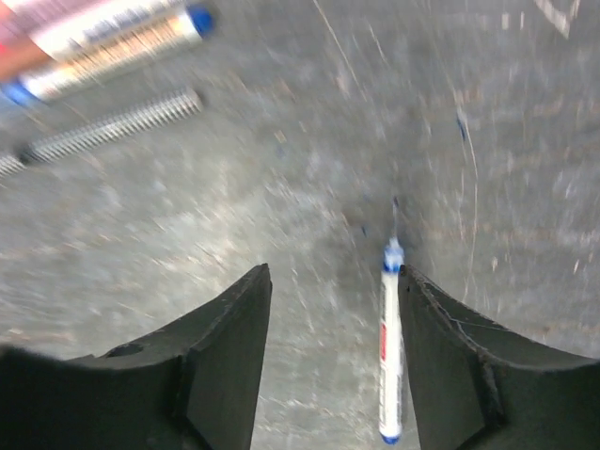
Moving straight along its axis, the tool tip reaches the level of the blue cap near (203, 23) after one hundred six millimetres.
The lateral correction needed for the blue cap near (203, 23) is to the left.
